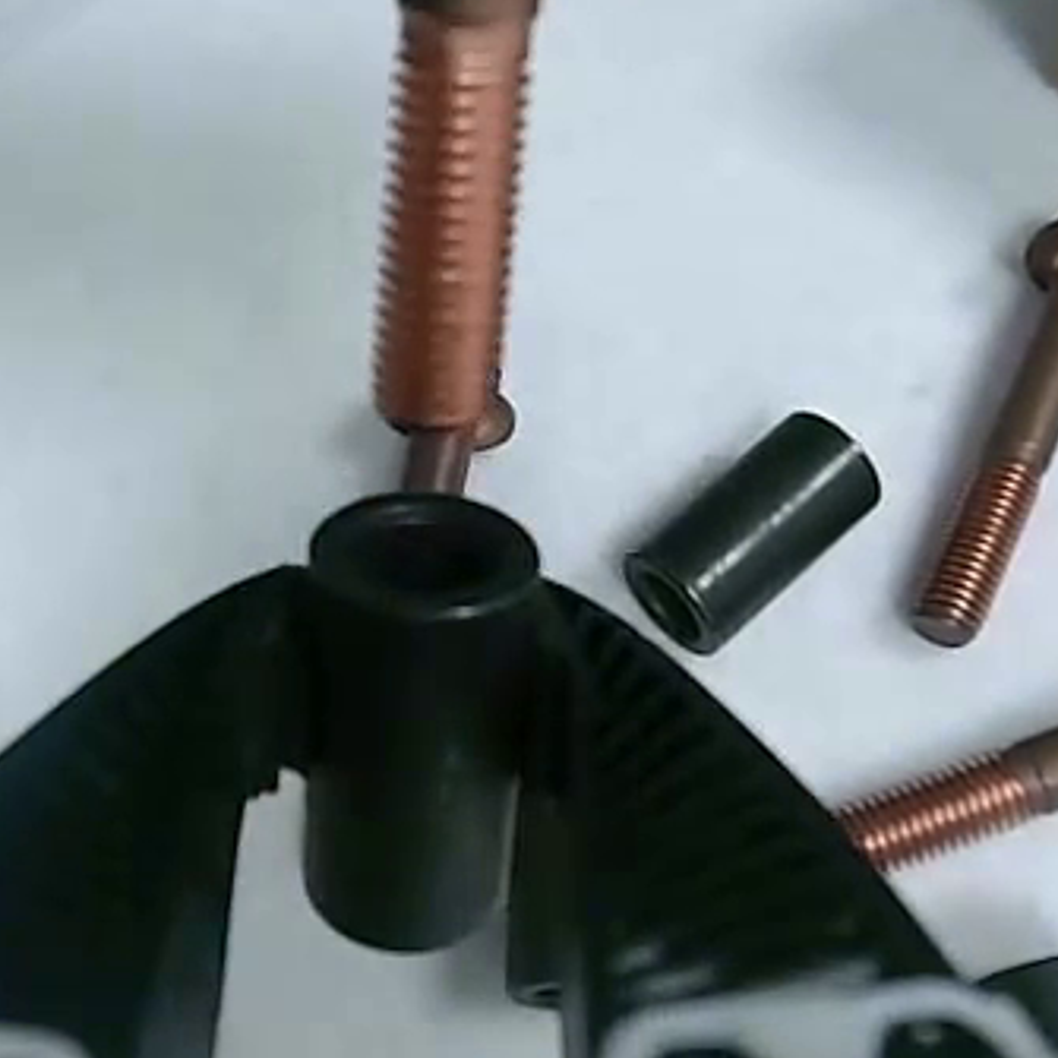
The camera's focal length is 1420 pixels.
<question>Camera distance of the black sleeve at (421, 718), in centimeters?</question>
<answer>Around 11.3 cm.</answer>
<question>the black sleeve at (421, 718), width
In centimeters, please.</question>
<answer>Around 1.9 cm.</answer>
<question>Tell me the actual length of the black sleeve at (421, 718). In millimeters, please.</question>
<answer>Around 39 mm.</answer>
